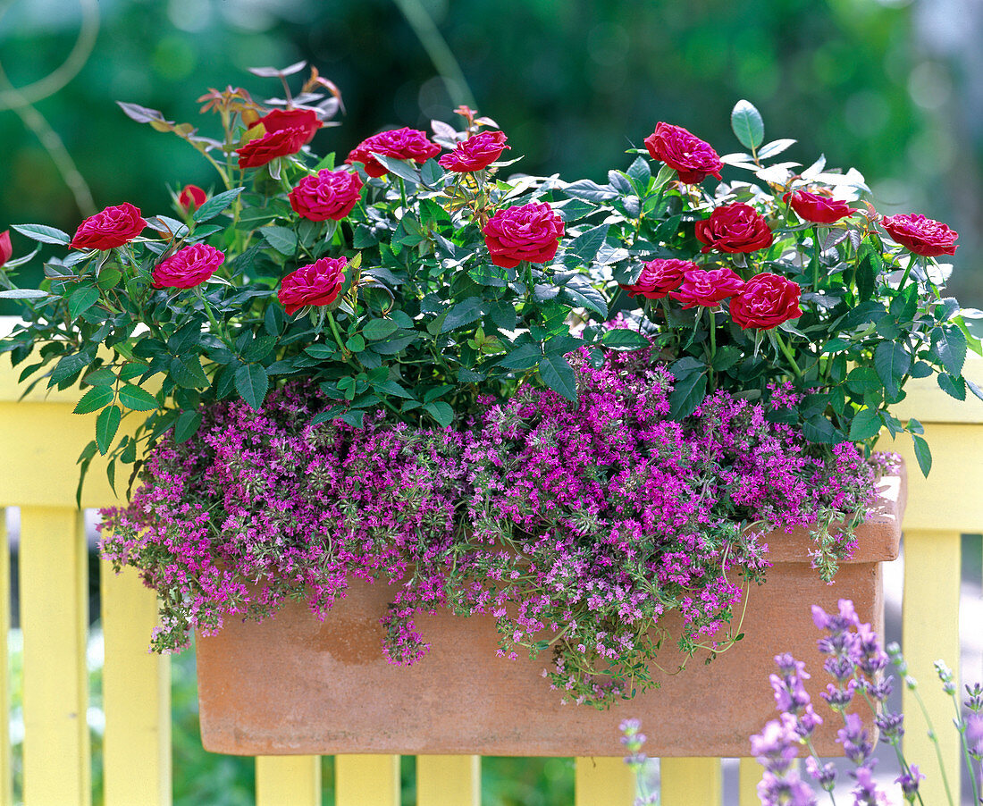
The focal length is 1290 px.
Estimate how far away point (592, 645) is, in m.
0.830
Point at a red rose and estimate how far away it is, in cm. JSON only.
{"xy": [392, 148], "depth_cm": 85.0}
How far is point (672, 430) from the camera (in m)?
0.823
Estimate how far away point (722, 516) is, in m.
0.830
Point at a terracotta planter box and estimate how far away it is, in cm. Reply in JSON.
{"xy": [512, 696], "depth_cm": 87.4}
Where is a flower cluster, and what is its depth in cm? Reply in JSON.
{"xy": [487, 515], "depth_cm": 81.3}
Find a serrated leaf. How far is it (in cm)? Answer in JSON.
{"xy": [43, 234], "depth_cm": 84.4}
